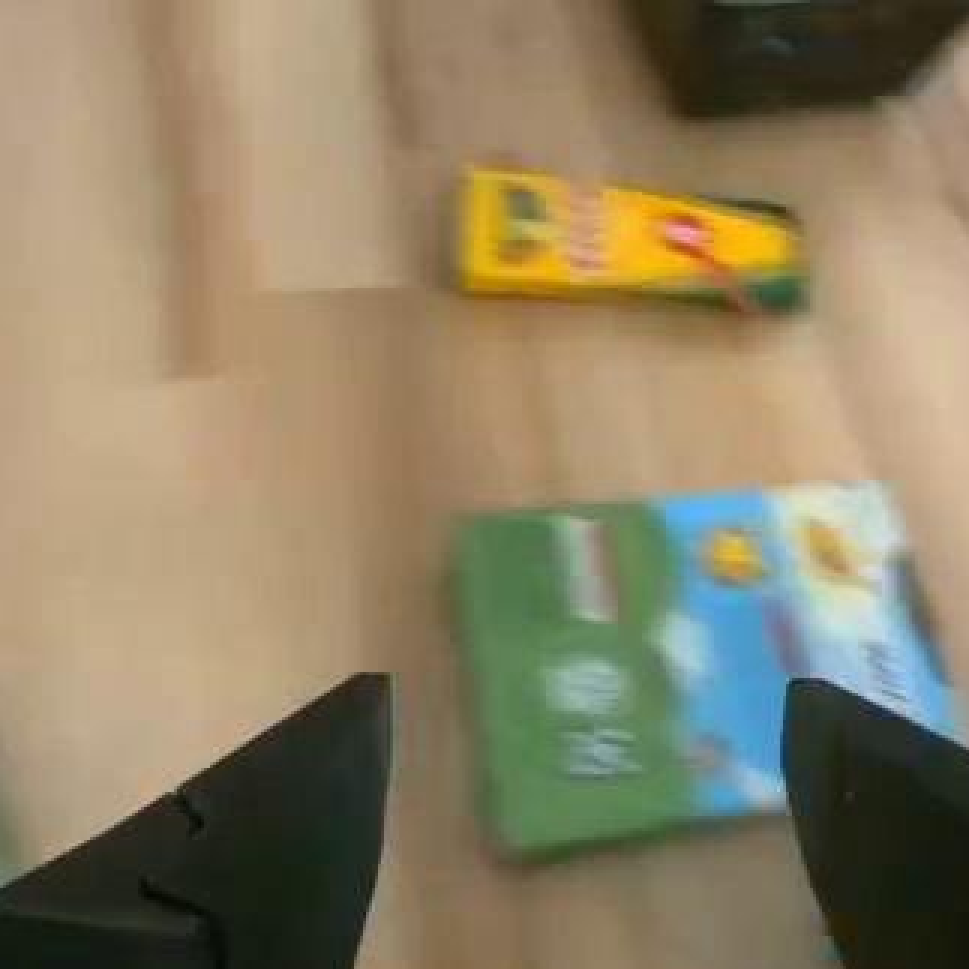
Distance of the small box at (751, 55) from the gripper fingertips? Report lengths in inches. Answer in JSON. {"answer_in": 9.8}
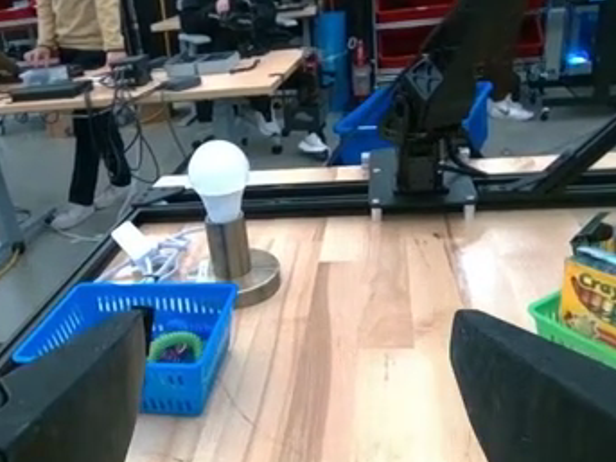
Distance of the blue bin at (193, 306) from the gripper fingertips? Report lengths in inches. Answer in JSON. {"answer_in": 15.7}
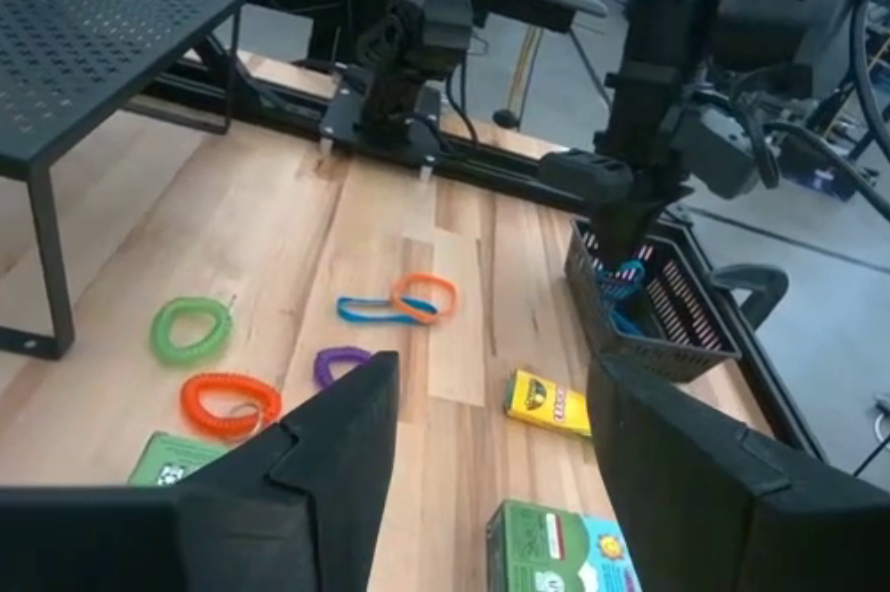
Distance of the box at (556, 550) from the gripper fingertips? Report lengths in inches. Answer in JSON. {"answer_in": 9.2}
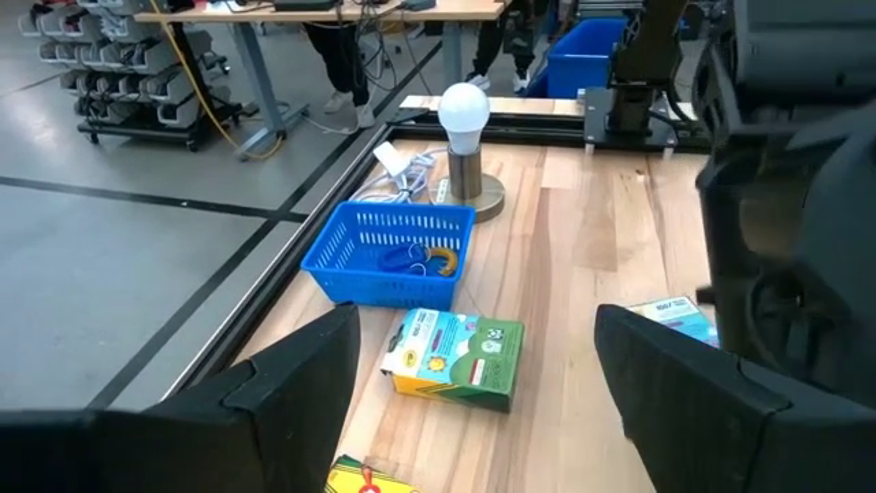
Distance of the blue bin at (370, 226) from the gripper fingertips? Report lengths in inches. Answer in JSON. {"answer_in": 16.0}
